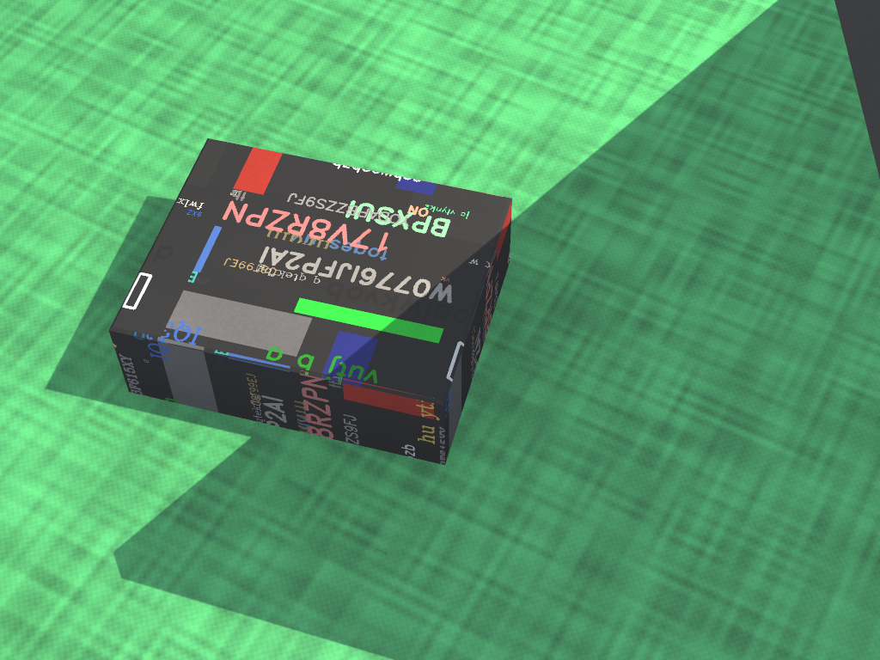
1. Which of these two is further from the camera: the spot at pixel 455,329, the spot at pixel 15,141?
The spot at pixel 15,141, by depth.
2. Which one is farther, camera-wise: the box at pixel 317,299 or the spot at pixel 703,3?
I think the spot at pixel 703,3.
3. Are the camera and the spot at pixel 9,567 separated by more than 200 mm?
Yes
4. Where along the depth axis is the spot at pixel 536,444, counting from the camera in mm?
That's 352 mm.
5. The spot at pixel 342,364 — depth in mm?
The depth is 333 mm.
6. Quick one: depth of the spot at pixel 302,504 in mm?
It's roughly 342 mm from the lens.
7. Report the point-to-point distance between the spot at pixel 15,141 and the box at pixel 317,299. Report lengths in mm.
Roughly 127 mm in a straight line.
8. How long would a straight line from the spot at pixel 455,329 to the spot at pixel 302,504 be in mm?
I get 56 mm.
